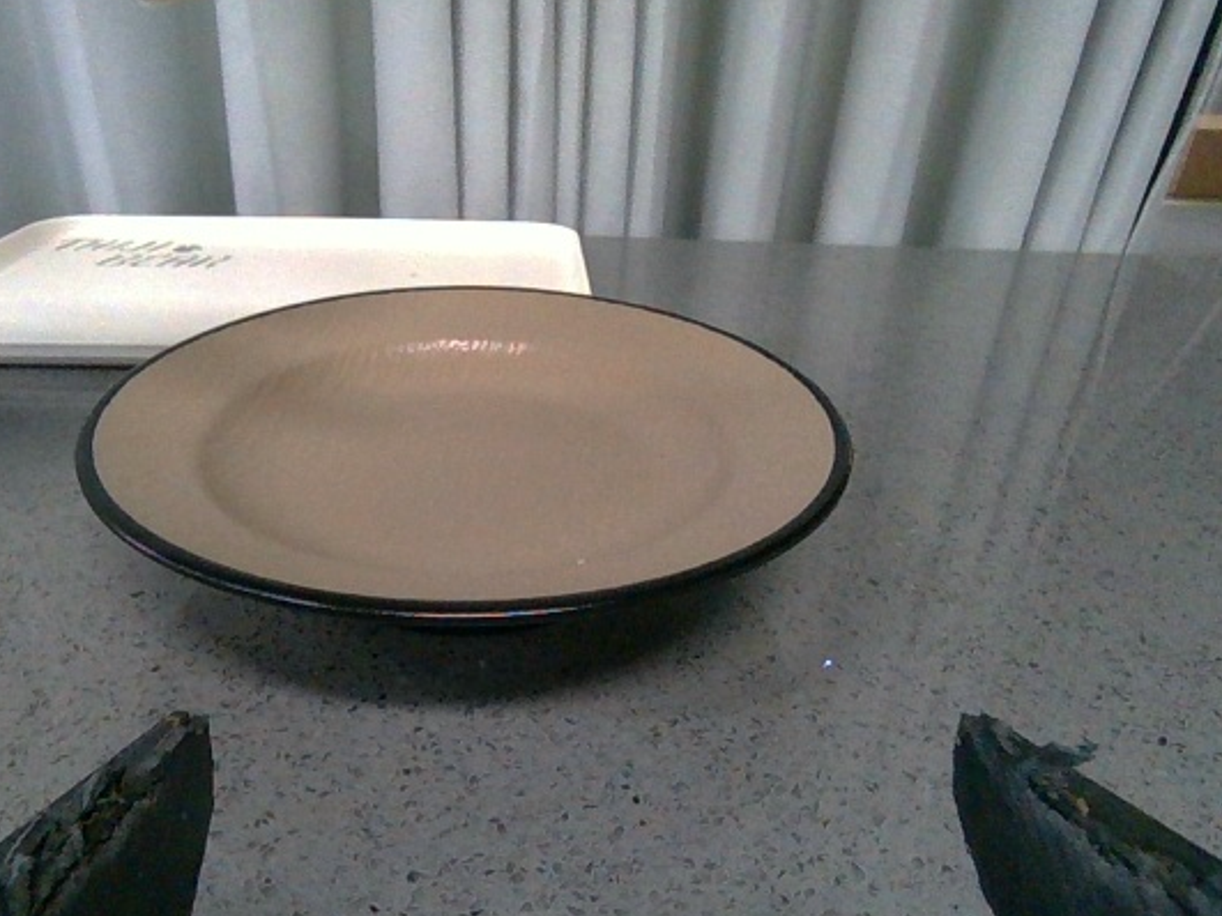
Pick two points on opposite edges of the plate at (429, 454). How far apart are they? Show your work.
Real span ≈ 21.1 cm
Opposite edges: (77, 455), (850, 455)
Apparent span = 850 - 77 = 773 px
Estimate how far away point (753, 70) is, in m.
0.625
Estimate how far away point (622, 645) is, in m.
0.259
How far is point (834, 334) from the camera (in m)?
0.505
